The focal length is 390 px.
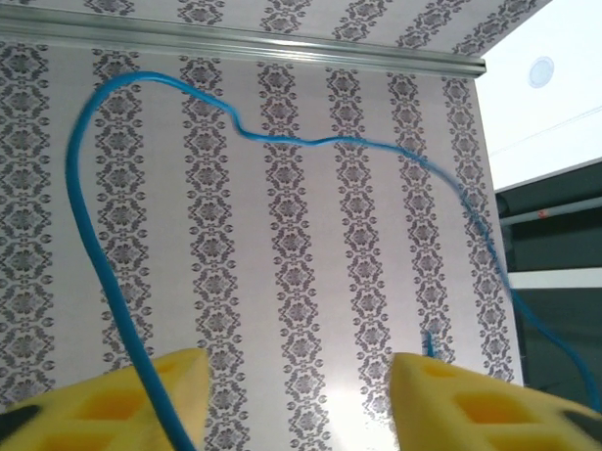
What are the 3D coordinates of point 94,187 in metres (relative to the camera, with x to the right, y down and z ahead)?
(-0.315, -0.058, 0.580)

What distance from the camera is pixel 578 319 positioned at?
1.807 m

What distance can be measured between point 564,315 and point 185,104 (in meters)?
2.020

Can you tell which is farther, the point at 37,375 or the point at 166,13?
the point at 166,13

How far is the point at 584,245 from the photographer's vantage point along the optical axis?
181.8 cm

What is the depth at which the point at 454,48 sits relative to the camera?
79.1 cm

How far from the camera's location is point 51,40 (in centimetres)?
58.5

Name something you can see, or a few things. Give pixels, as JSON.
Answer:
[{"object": "blue cable", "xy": [110, 285]}]

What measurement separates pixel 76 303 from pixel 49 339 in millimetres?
59

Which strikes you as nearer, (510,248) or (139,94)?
(139,94)

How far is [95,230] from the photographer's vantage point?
1.873 ft

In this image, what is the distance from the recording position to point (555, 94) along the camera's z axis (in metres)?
1.625

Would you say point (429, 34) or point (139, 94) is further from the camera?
point (429, 34)

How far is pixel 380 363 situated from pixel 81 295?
500 mm

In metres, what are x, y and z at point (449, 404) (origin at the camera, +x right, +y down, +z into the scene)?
(0.026, 0.031, 0.066)

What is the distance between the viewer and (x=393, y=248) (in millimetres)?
725

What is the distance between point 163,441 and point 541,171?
2.098 meters

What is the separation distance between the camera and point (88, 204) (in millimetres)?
574
